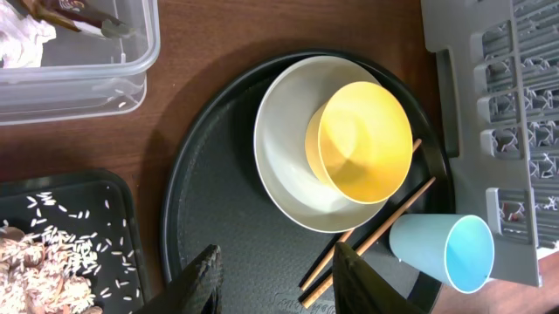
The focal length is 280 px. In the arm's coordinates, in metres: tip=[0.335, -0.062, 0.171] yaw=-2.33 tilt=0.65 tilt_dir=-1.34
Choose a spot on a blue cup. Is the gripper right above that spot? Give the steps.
Blue cup: pixel (441, 242)
Spot straight below the gripper: (201, 206)
Error right in the picture ~ 0.223 m
Error up in the picture ~ -0.036 m
Picture right, in the arm's axes = (cos(yaw), sin(yaw)) = (cos(-2.33), sin(-2.33)) = (-0.688, -0.725)
Picture up, in the arm's axes = (-sin(yaw), cos(yaw)) = (0.725, -0.688)
Move = error right * picture right + error up * picture up = 0.223 * (-0.688, -0.725) + (-0.036) * (0.725, -0.688) = (-0.180, -0.137) m
New position = tip + move = (0.335, -0.062) + (-0.180, -0.137) = (0.155, -0.199) m
Distance to move = sqrt((-0.180)**2 + (-0.137)**2) = 0.226 m
Lined up (within 0.02 m)? 0.226 >= 0.02, so no
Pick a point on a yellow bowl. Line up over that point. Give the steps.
Yellow bowl: pixel (358, 139)
Spot straight below the gripper: (201, 206)
Error right in the picture ~ 0.175 m
Error up in the picture ~ 0.074 m
Picture right, in the arm's axes = (cos(yaw), sin(yaw)) = (cos(-2.33), sin(-2.33)) = (-0.688, -0.725)
Picture up, in the arm's axes = (-sin(yaw), cos(yaw)) = (0.725, -0.688)
Move = error right * picture right + error up * picture up = 0.175 * (-0.688, -0.725) + 0.074 * (0.725, -0.688) = (-0.067, -0.178) m
New position = tip + move = (0.335, -0.062) + (-0.067, -0.178) = (0.268, -0.240) m
Distance to move = sqrt((-0.067)**2 + (-0.178)**2) = 0.190 m
Lined up before moving (within 0.02 m)? 0.190 >= 0.02, so no
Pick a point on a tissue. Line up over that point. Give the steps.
Tissue: pixel (26, 33)
Spot straight below the gripper: (201, 206)
Error right in the picture ~ -0.130 m
Error up in the picture ~ 0.128 m
Picture right, in the arm's axes = (cos(yaw), sin(yaw)) = (cos(-2.33), sin(-2.33)) = (-0.688, -0.725)
Picture up, in the arm's axes = (-sin(yaw), cos(yaw)) = (0.725, -0.688)
Move = error right * picture right + error up * picture up = -0.130 * (-0.688, -0.725) + 0.128 * (0.725, -0.688) = (0.182, 0.006) m
New position = tip + move = (0.335, -0.062) + (0.182, 0.006) = (0.517, -0.056) m
Distance to move = sqrt(0.182**2 + 0.006**2) = 0.182 m
Lined up before moving (within 0.02 m)? 0.182 >= 0.02, so no
